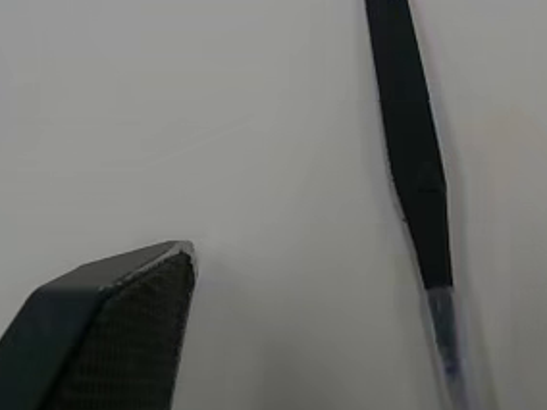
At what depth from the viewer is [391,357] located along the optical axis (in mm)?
98

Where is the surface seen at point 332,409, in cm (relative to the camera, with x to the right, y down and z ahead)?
(0.7, 2.6, 9.6)

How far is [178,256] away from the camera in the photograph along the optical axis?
3.62 inches

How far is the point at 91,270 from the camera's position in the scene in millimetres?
87

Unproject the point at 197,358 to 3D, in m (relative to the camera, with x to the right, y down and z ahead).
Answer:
(-0.009, 0.020, 0.100)

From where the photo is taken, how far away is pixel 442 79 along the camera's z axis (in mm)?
121

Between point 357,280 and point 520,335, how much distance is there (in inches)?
0.92

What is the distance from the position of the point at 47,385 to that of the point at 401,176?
0.198ft

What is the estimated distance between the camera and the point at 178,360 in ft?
0.322

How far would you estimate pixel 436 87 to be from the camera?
0.120 m

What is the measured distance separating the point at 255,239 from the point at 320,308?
0.014 m

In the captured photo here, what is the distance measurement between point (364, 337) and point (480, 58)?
0.173 feet

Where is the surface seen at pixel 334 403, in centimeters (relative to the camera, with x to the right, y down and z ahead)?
(0.8, 2.5, 9.6)

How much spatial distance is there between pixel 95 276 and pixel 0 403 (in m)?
0.021

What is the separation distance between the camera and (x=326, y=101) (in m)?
0.121

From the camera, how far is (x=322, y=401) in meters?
0.096

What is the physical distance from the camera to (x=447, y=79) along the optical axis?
12.1 centimetres
